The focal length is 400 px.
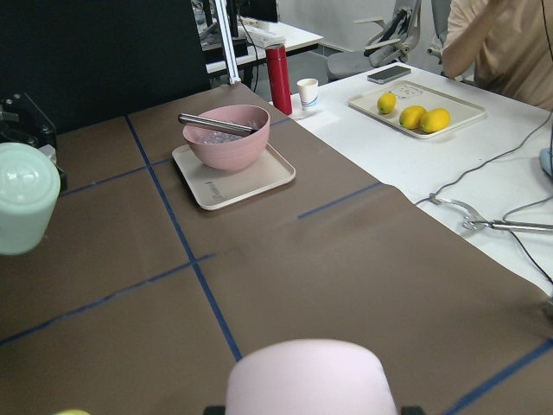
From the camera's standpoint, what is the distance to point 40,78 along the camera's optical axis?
1.139m

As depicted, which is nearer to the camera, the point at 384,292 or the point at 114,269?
the point at 384,292

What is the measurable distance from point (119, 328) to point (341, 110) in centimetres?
100.7

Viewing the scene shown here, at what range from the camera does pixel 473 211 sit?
84.0 cm

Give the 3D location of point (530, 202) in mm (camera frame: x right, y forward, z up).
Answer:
(539, 848, 7)

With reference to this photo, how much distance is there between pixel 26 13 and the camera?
41.54 inches

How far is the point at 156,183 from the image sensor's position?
36.12 inches

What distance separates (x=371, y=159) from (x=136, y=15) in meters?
0.813

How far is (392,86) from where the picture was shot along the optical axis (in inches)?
56.68

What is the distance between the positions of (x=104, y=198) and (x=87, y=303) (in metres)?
0.318

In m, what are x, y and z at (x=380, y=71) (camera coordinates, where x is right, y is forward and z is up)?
(0.407, 1.578, 0.532)

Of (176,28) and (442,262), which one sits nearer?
(442,262)

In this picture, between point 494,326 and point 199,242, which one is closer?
point 494,326

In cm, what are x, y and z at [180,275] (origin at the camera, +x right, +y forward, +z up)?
(-16.3, 66.7, -11.5)

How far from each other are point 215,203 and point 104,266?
237 mm

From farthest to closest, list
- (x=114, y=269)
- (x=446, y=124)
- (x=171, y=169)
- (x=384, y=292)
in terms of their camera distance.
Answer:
(x=446, y=124) > (x=171, y=169) > (x=114, y=269) > (x=384, y=292)

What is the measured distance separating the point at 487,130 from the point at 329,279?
2.550 feet

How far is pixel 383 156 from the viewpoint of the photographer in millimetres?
1070

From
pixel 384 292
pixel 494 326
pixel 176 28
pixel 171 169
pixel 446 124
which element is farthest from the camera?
pixel 176 28

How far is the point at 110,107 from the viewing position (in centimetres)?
126.7

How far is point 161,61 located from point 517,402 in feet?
4.127

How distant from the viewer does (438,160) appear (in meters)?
1.024

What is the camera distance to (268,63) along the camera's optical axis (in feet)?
4.162
